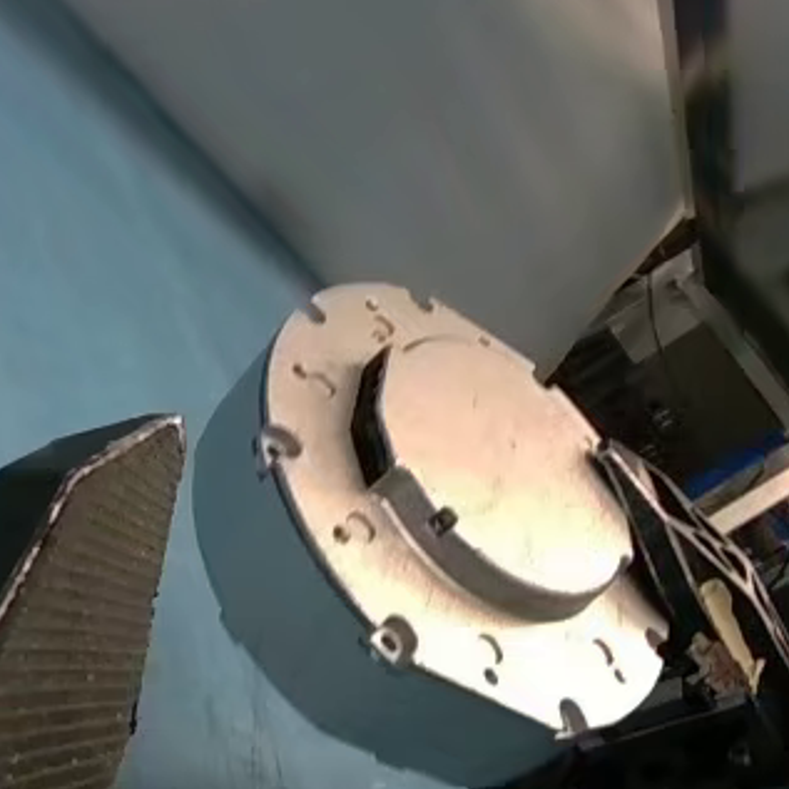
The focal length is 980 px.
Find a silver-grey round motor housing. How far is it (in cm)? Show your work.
Position in the image: (411, 523)
Opposite edges: (247, 369), (604, 726)
Size in the image = √((604 − 247)² + (726 − 369)²) = 505 px
True size ≈ 7.3 cm
Depth = focal length × true size ÷ size in the image = 980 × 7.3 ÷ 505 = 14.2 cm
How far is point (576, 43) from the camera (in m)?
0.806
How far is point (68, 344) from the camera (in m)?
0.350
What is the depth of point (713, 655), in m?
0.174
